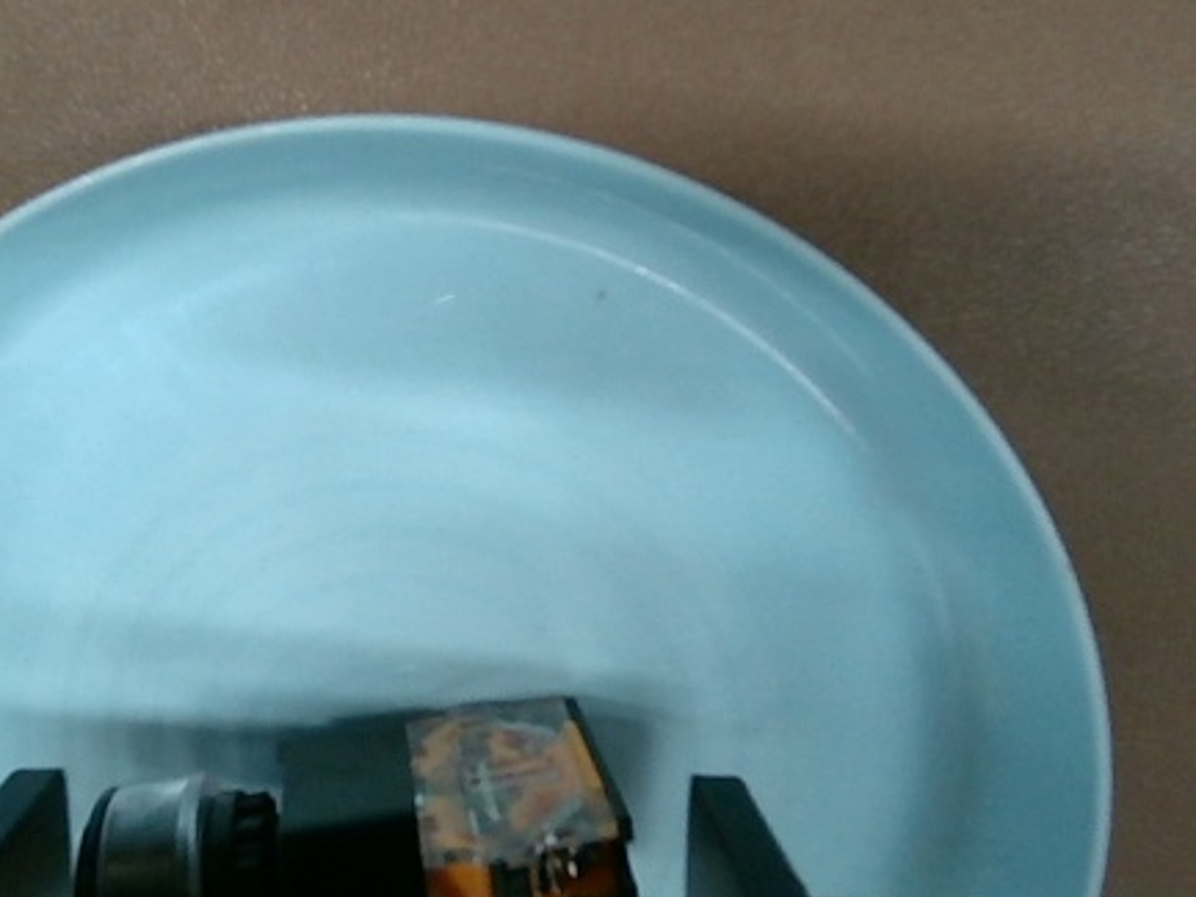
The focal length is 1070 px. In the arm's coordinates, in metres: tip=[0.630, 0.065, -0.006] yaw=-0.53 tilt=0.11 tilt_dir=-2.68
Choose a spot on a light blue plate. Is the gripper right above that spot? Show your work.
Light blue plate: at (305, 420)
Spot straight below the gripper: (378, 835)
Gap right in the image ≈ -0.007 m
Gap up in the image ≈ 0.067 m
Image right, in the arm's axes = (cos(yaw), sin(yaw)) = (cos(-0.53), sin(-0.53)) = (0.863, -0.506)
Image up, in the arm's axes = (-sin(yaw), cos(yaw)) = (0.506, 0.863)
Move = gap right × image right + gap up × image up = -0.007 × (0.863, -0.506) + 0.067 × (0.506, 0.863) = (0.028, 0.061) m
Goal = tip + move = (0.630, 0.065) + (0.028, 0.061) = (0.658, 0.126) m
Length of the move = √(0.028² + 0.061²) = 0.067 m
Lined up (within 0.02 m)? 0.067 ≥ 0.02, so no
